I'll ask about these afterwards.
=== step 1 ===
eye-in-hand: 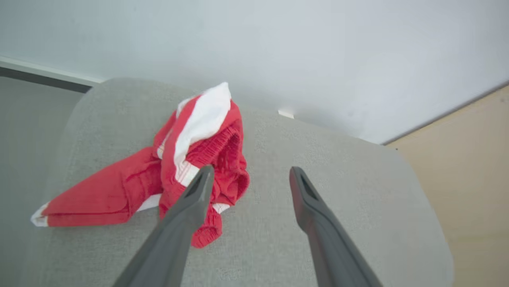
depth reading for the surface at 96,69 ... 50.4 centimetres
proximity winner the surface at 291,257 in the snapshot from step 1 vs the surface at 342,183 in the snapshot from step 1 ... The surface at 291,257 in the snapshot from step 1
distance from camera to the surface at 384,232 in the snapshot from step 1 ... 37.2 centimetres
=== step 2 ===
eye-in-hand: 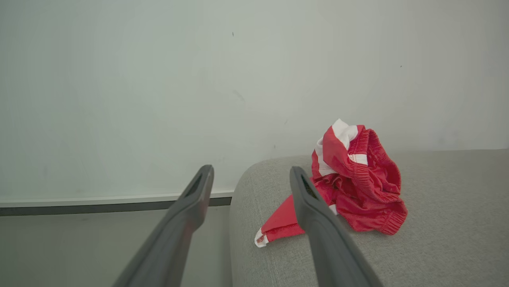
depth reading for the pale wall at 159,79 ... 53.2 centimetres
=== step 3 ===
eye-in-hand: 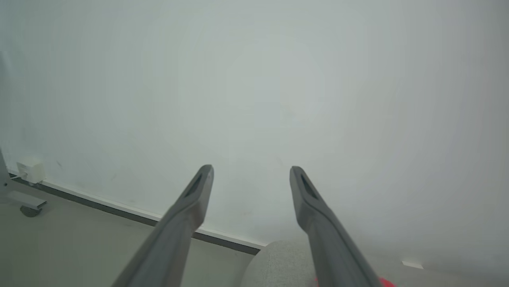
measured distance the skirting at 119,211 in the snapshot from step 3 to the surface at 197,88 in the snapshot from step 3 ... 66.3 centimetres
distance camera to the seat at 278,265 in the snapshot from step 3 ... 41.8 centimetres
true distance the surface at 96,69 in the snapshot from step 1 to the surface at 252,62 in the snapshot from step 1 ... 41.8 centimetres
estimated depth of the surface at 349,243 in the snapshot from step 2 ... 6.4 centimetres
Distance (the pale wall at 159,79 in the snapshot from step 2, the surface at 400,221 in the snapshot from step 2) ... 60.9 centimetres
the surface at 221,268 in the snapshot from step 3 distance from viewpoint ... 73.8 centimetres
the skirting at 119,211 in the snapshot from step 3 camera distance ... 84.1 centimetres
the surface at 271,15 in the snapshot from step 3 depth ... 47.5 centimetres
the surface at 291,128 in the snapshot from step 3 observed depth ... 58.2 centimetres
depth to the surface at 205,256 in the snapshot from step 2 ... 58.5 centimetres
